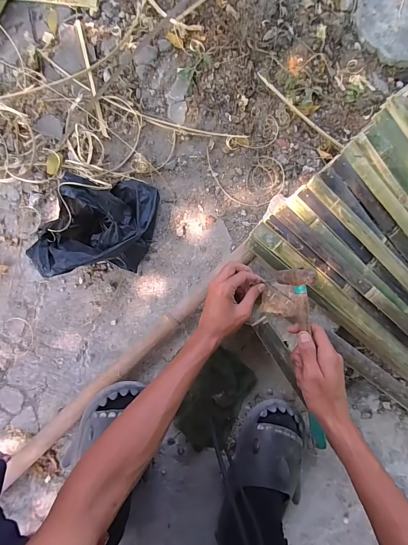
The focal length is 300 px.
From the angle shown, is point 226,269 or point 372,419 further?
point 372,419

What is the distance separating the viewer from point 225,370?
57.0cm

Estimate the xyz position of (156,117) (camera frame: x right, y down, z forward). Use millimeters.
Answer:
(-99, -319, 612)

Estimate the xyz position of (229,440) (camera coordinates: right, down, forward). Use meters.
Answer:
(0.052, 0.336, 0.594)

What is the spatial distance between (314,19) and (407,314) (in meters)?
0.636

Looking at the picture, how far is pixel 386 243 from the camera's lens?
588mm

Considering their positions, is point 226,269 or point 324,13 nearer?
point 226,269

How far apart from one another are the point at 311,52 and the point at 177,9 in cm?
29.1

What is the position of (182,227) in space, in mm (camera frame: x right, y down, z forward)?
(-44, -92, 611)

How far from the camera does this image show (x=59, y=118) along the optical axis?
22.85 inches

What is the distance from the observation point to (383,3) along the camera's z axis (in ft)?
2.209

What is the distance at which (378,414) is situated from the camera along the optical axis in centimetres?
62.9

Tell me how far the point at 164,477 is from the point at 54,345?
0.335 meters

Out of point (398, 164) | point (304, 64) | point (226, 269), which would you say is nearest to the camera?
point (226, 269)

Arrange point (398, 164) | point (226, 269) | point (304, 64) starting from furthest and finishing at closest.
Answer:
point (304, 64) → point (398, 164) → point (226, 269)

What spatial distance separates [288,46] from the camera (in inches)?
24.57

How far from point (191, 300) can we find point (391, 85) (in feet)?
2.206

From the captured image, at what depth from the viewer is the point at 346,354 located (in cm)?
56.4

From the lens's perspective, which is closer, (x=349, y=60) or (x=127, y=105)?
(x=127, y=105)

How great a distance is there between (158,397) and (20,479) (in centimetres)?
40.3

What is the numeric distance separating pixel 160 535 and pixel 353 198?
2.435ft

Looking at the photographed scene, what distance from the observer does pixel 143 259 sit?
23.72 inches

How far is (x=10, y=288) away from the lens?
0.591 metres
